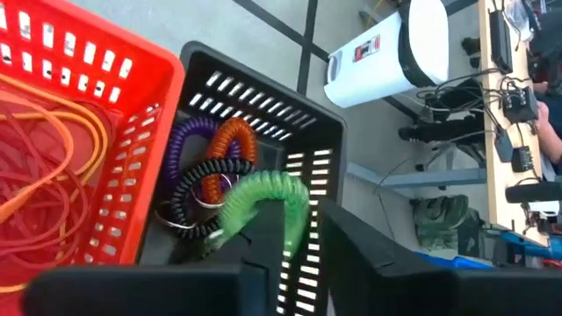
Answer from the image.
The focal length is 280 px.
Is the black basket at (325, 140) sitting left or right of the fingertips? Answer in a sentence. The lateral correction needed for the black basket at (325, 140) is to the right.
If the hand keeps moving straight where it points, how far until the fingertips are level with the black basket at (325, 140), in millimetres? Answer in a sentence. Projected onto the approach axis, the distance from the fingertips to the black basket at (325, 140) comes to 87 millimetres.
